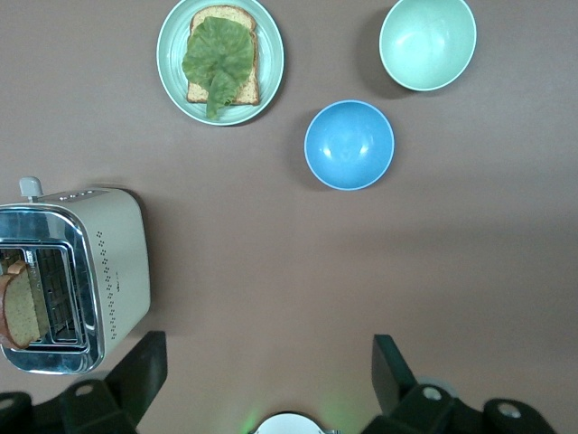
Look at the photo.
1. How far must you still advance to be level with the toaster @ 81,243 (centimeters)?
29.2 cm
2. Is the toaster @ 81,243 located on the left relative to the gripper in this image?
Yes
